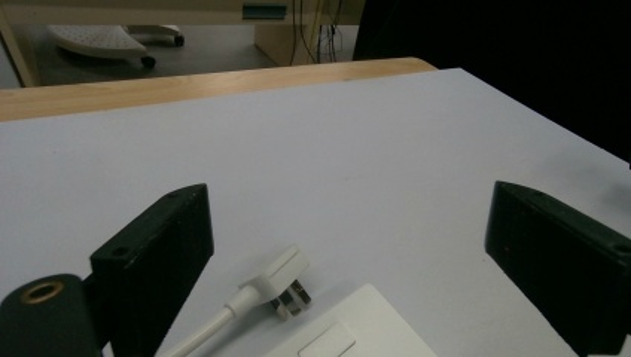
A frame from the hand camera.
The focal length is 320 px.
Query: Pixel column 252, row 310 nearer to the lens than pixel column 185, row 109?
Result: Yes.
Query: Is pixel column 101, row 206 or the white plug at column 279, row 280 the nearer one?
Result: white plug at column 279, row 280
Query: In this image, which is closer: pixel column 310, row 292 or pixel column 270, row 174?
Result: pixel column 310, row 292
